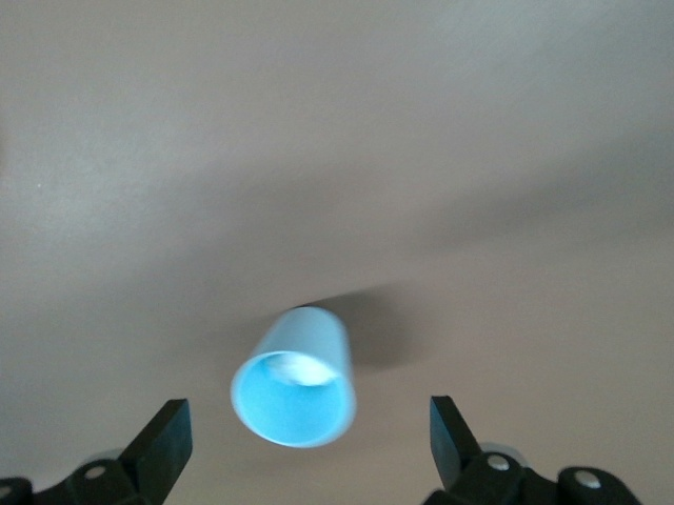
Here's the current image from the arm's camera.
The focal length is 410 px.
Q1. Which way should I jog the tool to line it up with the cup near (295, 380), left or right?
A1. Left, judging by the image.

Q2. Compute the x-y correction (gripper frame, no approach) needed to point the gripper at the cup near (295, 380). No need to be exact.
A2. Shift 2 cm to the left and 5 cm down.

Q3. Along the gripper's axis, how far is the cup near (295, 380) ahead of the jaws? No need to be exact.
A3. Approx. 14 cm.

